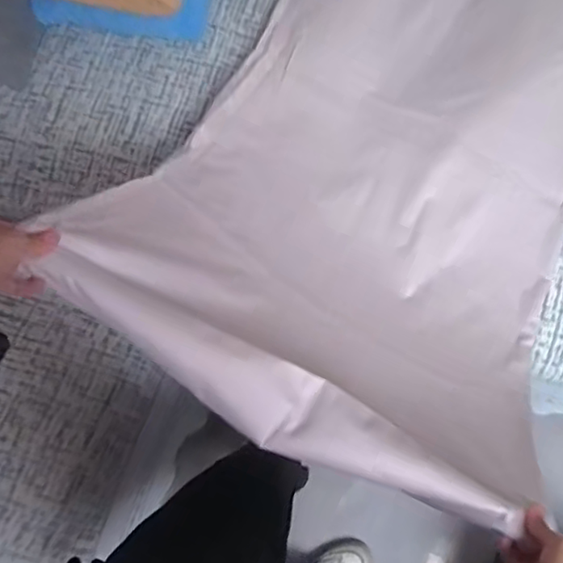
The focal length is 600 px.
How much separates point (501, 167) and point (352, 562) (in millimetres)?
846

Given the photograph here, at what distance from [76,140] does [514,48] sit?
0.785 m

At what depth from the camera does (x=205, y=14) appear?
115.8cm

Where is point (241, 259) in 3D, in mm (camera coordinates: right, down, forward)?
(-49, -29, 825)

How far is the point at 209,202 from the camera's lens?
881 millimetres

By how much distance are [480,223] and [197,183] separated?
44.6 centimetres

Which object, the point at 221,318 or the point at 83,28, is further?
the point at 83,28

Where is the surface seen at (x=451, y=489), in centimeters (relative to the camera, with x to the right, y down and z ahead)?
(16.8, 20.5, 56.4)

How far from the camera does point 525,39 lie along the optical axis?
0.989m

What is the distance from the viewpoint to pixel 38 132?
1144 mm

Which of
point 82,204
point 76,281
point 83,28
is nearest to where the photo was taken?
point 76,281

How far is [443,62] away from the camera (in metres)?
1.009

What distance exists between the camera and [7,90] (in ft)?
3.939

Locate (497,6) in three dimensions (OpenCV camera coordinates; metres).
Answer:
(0.386, -0.491, 1.023)

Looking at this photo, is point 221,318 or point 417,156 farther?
point 417,156

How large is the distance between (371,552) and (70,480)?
617 mm

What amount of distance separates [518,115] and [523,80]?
6.3 centimetres

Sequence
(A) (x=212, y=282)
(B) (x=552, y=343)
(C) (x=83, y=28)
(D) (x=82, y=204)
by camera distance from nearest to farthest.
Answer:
(D) (x=82, y=204)
(A) (x=212, y=282)
(B) (x=552, y=343)
(C) (x=83, y=28)

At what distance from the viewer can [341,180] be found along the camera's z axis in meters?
0.973

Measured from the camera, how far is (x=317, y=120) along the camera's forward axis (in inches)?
39.68

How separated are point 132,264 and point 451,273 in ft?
1.582

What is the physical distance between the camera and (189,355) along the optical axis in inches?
24.15
